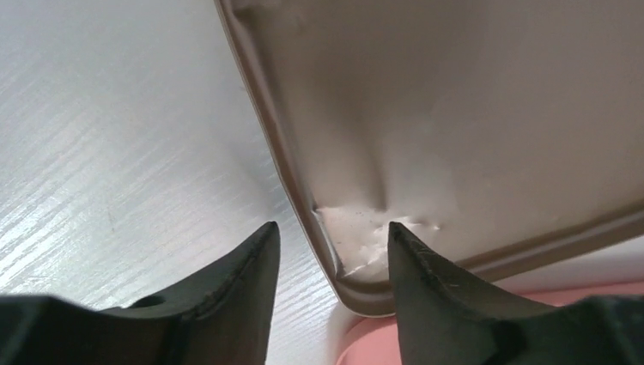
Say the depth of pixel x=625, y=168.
6.5 inches
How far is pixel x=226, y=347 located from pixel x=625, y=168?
7.4 inches
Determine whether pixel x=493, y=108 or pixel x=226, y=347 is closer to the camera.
Pixel x=226, y=347
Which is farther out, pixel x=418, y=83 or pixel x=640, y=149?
Pixel x=640, y=149
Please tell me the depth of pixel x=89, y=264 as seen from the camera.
6.1 inches
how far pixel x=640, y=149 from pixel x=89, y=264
9.7 inches
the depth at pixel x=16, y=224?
5.6 inches
